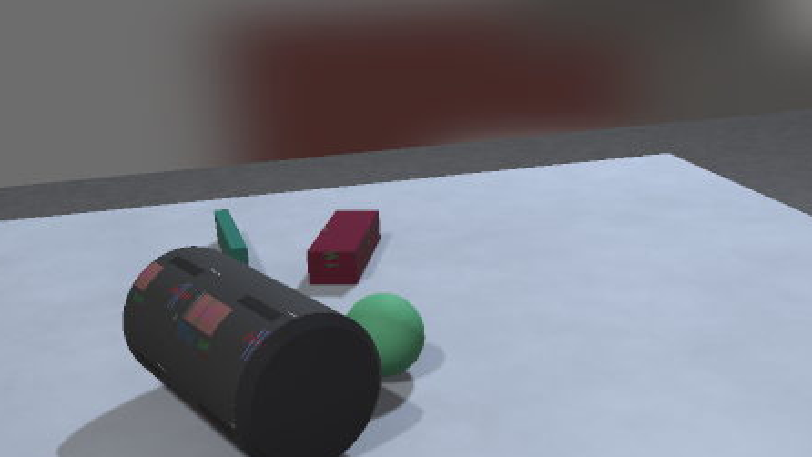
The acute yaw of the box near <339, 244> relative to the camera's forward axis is 8 degrees.
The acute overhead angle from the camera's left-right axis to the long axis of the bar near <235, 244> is 72 degrees.
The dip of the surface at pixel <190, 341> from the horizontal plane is 60 degrees.
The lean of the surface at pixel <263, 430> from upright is 1 degree.
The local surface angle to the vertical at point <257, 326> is 64 degrees.
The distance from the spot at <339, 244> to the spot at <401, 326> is 6.1 in.
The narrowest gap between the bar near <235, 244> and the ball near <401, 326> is 5.6 in.
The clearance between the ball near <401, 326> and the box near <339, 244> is 4.1 in.
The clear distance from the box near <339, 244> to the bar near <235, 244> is 1.5 in.
